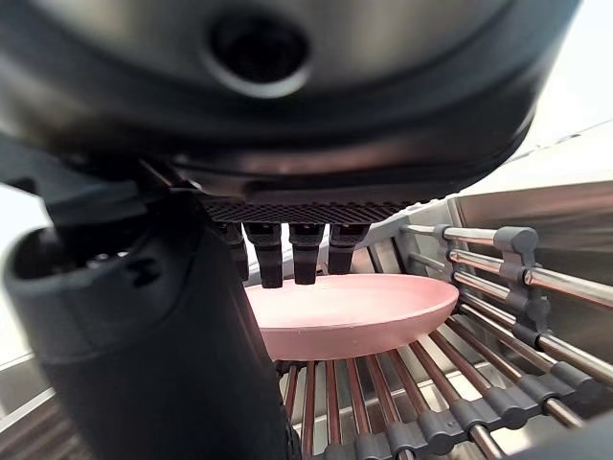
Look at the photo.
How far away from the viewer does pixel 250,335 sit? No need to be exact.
3 inches
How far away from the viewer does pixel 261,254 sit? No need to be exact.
6 inches
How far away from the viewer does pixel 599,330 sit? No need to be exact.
6 inches
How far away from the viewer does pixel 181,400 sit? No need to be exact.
2 inches
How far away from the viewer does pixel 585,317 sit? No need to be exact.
7 inches
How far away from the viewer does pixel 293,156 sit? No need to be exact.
2 inches
